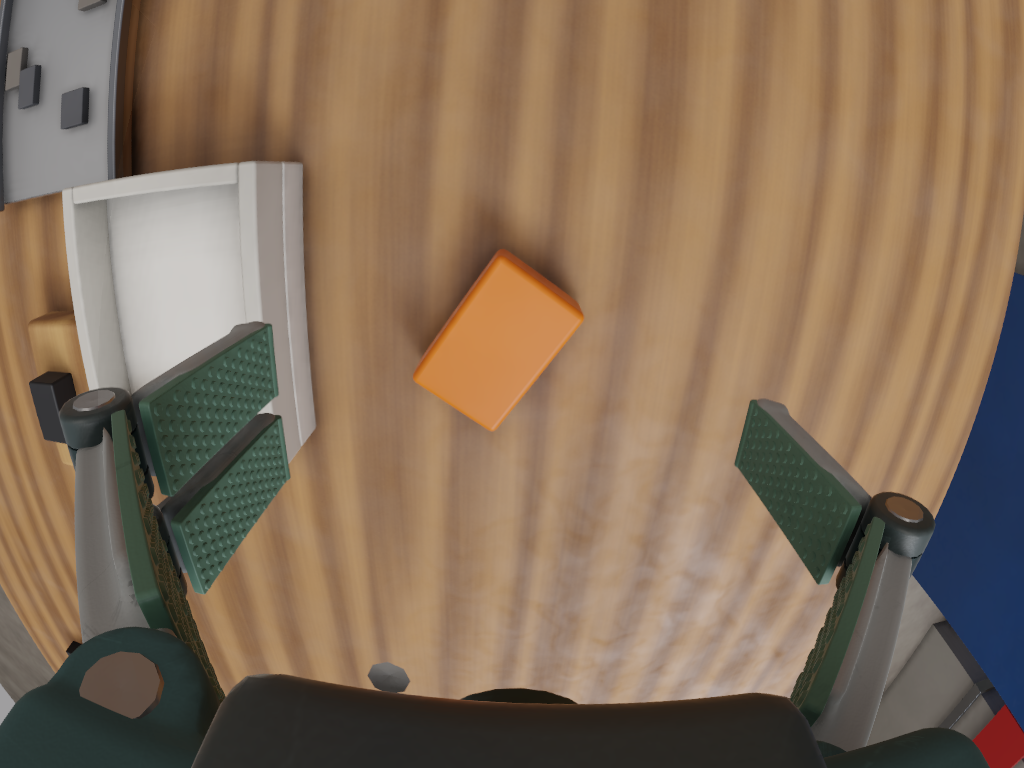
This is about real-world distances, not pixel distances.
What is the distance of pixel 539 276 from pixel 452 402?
0.09 meters

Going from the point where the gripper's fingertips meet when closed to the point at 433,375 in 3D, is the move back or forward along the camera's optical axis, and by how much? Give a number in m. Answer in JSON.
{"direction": "forward", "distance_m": 0.125}

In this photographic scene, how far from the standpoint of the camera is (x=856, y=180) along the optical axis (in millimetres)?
281

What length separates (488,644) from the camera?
434 millimetres

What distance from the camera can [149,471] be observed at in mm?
111

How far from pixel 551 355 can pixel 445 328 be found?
2.41 inches

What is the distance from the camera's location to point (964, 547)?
0.98m

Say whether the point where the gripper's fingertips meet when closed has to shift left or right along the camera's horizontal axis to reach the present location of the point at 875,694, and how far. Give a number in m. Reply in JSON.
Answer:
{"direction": "right", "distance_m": 0.062}

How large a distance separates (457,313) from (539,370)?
56 mm

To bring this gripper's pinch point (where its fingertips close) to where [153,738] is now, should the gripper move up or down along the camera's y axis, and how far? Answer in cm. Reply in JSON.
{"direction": "down", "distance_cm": 2.0}

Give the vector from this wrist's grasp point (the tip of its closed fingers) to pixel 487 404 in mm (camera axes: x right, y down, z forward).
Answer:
(-14, 0, 131)

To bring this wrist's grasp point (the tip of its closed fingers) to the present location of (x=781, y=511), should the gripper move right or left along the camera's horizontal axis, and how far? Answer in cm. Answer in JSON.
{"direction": "right", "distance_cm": 8.2}

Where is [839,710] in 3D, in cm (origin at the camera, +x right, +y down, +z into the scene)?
(5.2, 5.2, 6.2)

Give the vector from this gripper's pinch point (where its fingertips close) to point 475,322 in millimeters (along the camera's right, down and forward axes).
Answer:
(-20, -46, 113)

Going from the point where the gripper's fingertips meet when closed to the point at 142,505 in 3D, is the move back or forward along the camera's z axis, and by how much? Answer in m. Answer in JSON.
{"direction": "back", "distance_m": 0.103}

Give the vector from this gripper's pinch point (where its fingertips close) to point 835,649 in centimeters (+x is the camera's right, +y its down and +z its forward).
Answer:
(5.4, 3.2, -10.7)

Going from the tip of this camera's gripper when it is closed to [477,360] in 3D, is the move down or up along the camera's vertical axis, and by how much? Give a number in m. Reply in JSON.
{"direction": "up", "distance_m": 0.026}

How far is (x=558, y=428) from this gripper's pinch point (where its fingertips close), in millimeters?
179

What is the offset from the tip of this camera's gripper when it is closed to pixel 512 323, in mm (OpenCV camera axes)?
(0, -46, 113)

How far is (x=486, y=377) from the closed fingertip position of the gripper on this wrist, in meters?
0.13
